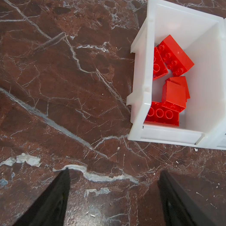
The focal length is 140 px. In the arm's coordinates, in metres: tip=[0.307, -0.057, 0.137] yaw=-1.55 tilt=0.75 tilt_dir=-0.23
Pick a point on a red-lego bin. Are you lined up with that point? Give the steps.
Red-lego bin: pixel (141, 93)
Going straight down, the gripper lands at: (95, 155)
Offset right in the image ≈ 0.045 m
Offset up in the image ≈ 0.070 m
Image right, in the arm's axes = (cos(yaw), sin(yaw)) = (cos(-1.55), sin(-1.55)) = (0.021, -1.000)
Image up, in the arm's axes = (-sin(yaw), cos(yaw)) = (1.000, 0.021)
Move = offset right × image right + offset up × image up = 0.045 × (0.021, -1.000) + 0.070 × (1.000, 0.021) = (0.071, -0.044) m
Goal = tip + move = (0.307, -0.057) + (0.071, -0.044) = (0.378, -0.101) m
Length of the move = √(0.071² + (-0.044)²) = 0.084 m
Lined up (within 0.02 m)? 0.084 ≥ 0.02, so no
